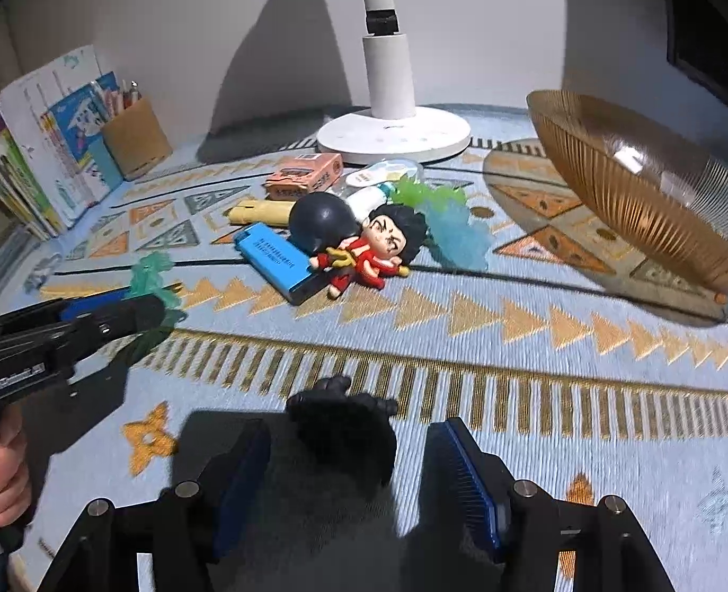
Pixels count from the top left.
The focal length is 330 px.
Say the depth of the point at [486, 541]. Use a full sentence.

The point at [486, 541] appears at a camera distance of 5.9 centimeters.

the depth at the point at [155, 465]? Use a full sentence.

In this image, the depth of the point at [155, 465] is roughly 11.8 centimeters.

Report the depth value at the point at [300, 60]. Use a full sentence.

The camera sees the point at [300, 60] at a depth of 34.4 centimeters.

